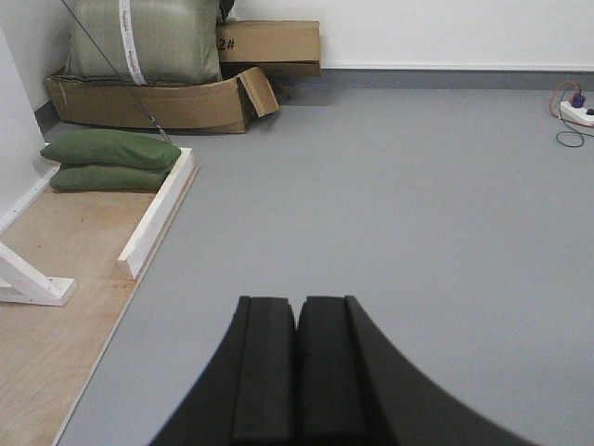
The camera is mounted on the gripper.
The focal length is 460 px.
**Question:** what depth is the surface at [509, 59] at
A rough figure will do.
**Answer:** 238 cm.

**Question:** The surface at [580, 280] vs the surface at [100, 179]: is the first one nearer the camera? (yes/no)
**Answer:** Yes.

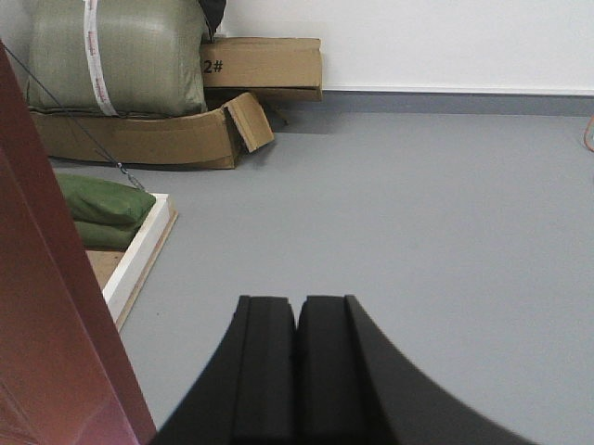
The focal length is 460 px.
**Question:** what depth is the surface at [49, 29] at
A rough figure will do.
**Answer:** 161 cm.

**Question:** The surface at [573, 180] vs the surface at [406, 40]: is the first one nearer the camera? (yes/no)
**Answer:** Yes.

